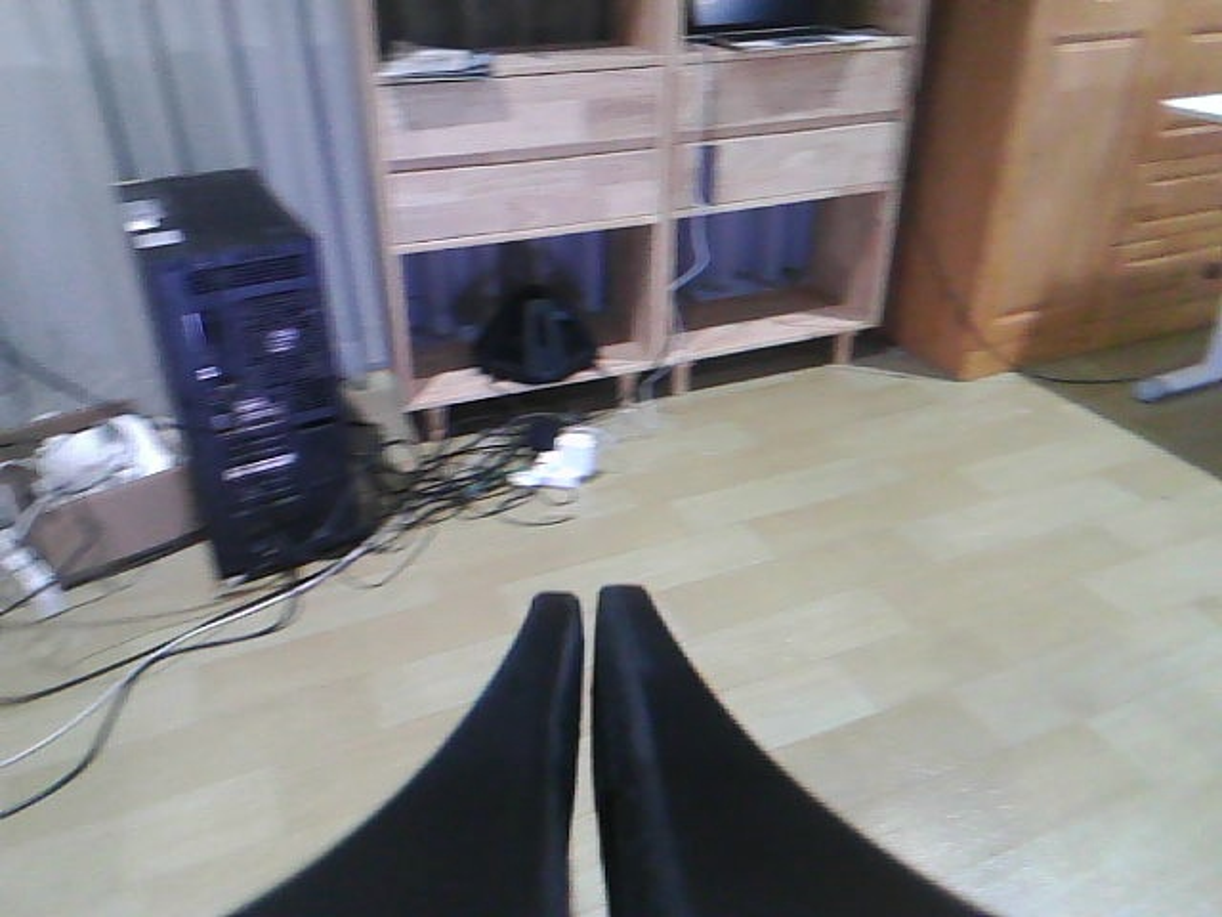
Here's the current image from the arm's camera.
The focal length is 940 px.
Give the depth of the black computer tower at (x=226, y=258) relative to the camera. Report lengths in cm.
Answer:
138.6
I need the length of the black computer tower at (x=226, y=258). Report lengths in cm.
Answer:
73.0
